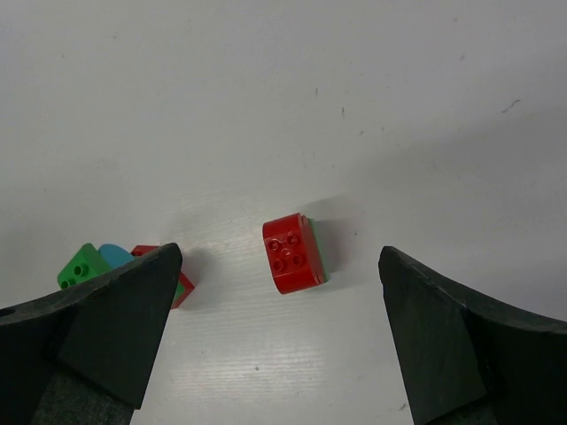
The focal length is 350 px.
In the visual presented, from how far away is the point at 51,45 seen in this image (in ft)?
1.510

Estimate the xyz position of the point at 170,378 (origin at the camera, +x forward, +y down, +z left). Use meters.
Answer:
(0.359, 0.175, 0.125)

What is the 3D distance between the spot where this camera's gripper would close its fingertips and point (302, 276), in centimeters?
13.0

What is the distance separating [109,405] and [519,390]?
9.9 centimetres

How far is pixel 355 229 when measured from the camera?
33.3cm

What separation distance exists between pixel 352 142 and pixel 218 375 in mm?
270

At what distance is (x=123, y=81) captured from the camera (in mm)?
423

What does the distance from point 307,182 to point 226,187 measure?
0.089 m

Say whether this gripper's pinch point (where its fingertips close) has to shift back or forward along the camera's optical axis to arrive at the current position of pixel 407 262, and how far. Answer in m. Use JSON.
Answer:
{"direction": "back", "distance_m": 0.029}

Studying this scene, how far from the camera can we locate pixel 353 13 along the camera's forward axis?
362mm

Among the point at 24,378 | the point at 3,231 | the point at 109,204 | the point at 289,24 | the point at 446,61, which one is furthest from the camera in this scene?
the point at 3,231

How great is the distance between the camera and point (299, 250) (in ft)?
0.903

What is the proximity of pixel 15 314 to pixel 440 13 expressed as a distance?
0.400 meters

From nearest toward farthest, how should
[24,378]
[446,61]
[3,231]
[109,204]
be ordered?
[24,378], [446,61], [109,204], [3,231]

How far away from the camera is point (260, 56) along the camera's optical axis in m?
0.382

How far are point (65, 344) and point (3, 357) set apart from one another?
0.016 m

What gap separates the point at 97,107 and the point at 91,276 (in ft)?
0.841

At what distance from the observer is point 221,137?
0.381 meters

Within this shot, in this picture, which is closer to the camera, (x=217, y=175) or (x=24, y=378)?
(x=24, y=378)

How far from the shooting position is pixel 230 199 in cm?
36.9

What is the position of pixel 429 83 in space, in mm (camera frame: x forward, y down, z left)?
(333, -123, -134)

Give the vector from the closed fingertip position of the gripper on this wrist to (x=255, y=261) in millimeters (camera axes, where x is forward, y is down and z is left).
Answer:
(204, 33, 30)

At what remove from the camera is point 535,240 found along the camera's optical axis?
0.295 meters

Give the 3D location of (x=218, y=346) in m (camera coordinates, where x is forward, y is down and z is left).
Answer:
(0.351, 0.138, 0.073)

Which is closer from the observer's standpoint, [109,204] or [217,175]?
[217,175]

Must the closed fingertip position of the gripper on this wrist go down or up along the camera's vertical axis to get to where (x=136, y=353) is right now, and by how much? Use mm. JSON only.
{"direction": "down", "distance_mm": 27}

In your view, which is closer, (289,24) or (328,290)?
(328,290)
